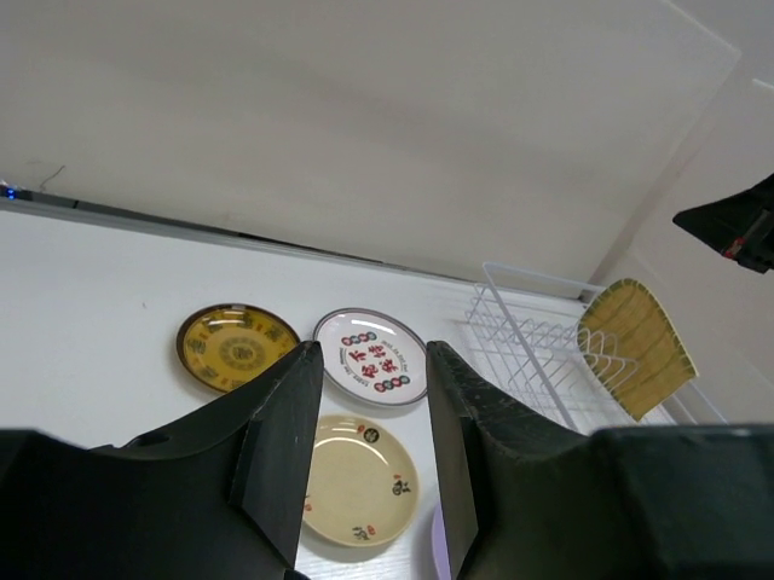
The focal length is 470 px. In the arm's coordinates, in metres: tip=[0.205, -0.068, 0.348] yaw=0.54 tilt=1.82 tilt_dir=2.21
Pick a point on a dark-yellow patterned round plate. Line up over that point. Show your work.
Dark-yellow patterned round plate: pixel (230, 343)
Where the gripper would land: below the image
Error right in the image ≈ -0.072 m
Error up in the image ≈ 0.309 m
Image right, in the arm's axes = (cos(yaw), sin(yaw)) = (cos(0.54), sin(0.54)) = (0.858, 0.514)
Image up, in the arm's axes = (-sin(yaw), cos(yaw)) = (-0.514, 0.858)
Move = error right × image right + error up × image up = -0.072 × (0.858, 0.514) + 0.309 × (-0.514, 0.858) = (-0.221, 0.228) m
Target = tip + move = (0.205, -0.068) + (-0.221, 0.228) = (-0.016, 0.160) m
Distance to move = √((-0.221)² + 0.228²) = 0.318 m
Lined up before moving (within 0.02 m)? 0.318 ≥ 0.02, so no
